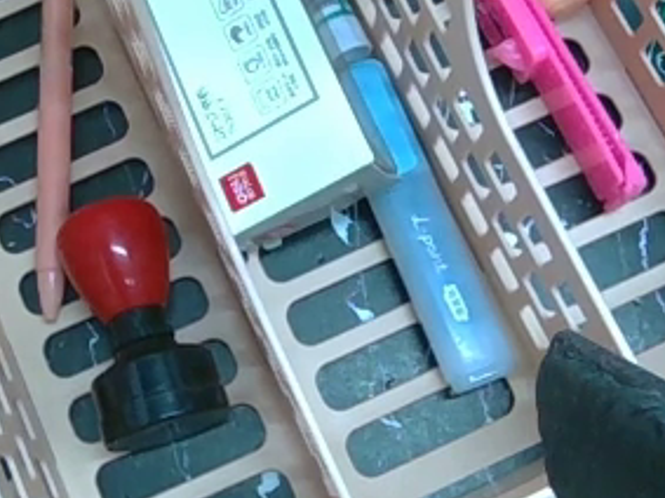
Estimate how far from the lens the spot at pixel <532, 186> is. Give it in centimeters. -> The camera is separated from the spot at pixel <532, 186> by 27.2 cm.
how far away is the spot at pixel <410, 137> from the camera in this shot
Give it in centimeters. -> The range from the camera to the spot at pixel <410, 137> is 34.4 cm.
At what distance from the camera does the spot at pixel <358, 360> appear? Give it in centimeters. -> Measured from the camera, the spot at pixel <358, 360> is 34.6 cm away.
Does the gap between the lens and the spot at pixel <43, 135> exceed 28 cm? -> Yes
